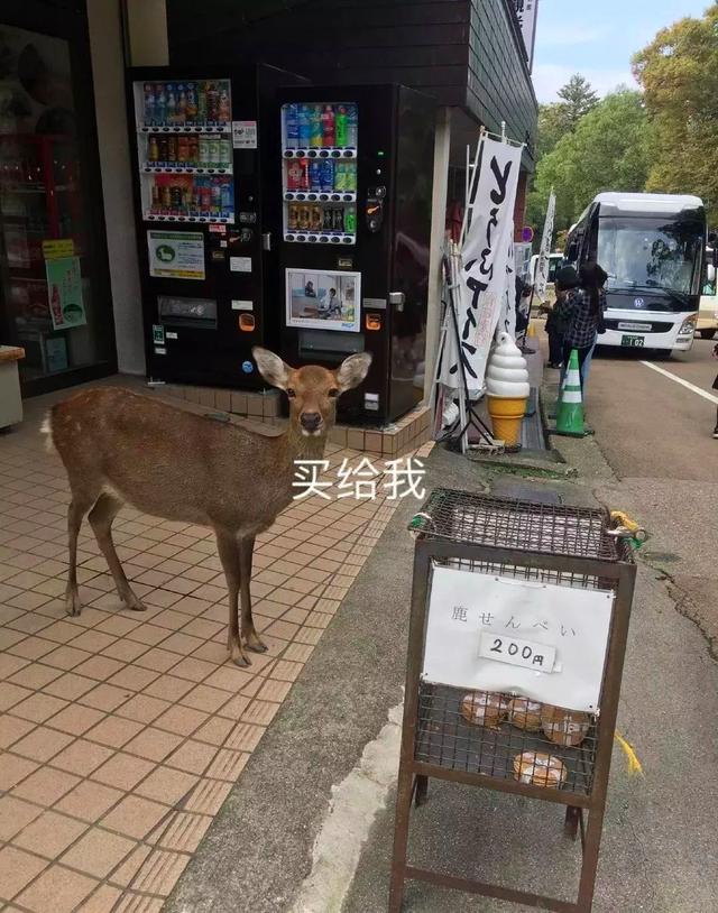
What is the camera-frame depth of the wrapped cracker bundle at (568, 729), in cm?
258.2
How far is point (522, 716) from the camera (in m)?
2.67
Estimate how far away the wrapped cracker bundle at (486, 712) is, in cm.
267.6
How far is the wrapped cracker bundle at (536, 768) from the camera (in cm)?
252.0
